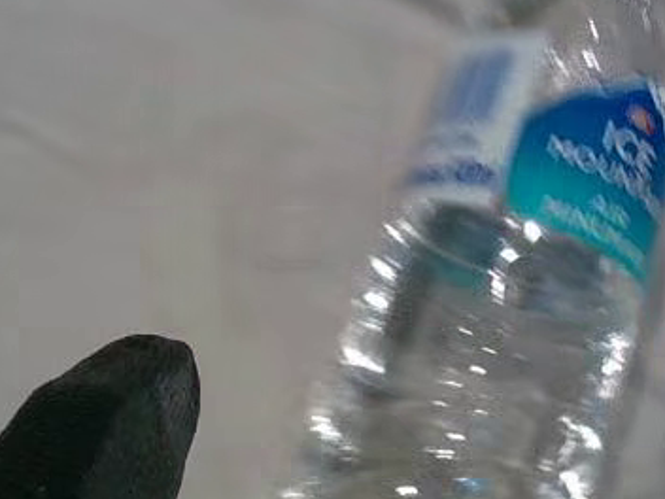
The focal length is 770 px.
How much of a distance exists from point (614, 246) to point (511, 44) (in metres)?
0.058

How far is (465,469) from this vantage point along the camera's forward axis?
16.0 centimetres

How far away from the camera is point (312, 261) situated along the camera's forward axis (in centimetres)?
18.4

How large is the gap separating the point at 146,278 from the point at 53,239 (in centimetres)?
2.7

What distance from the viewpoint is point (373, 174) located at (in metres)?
0.189

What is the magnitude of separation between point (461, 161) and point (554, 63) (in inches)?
1.24

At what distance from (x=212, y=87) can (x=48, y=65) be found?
0.153 ft

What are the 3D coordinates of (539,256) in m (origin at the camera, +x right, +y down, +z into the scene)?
(0.043, 0.001, 0.156)

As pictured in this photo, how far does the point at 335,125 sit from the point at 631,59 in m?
0.074

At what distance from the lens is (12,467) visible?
67 mm

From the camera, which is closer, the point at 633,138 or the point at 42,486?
the point at 42,486

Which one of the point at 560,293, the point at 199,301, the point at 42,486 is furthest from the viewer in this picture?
the point at 199,301

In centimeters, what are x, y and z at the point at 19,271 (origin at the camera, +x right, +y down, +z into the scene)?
(-7.7, 0.6, 19.5)

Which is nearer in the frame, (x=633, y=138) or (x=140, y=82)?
(x=633, y=138)

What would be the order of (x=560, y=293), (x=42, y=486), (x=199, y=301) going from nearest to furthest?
1. (x=42, y=486)
2. (x=560, y=293)
3. (x=199, y=301)

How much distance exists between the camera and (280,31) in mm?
208

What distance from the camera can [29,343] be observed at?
18.8cm

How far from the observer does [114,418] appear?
0.244 feet

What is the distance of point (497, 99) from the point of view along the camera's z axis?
17.2 cm

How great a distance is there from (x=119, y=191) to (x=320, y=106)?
0.055 metres

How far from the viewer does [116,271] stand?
0.191m

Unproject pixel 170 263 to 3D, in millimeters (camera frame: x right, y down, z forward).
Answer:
(-39, 4, 190)

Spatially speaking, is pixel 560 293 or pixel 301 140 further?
pixel 301 140
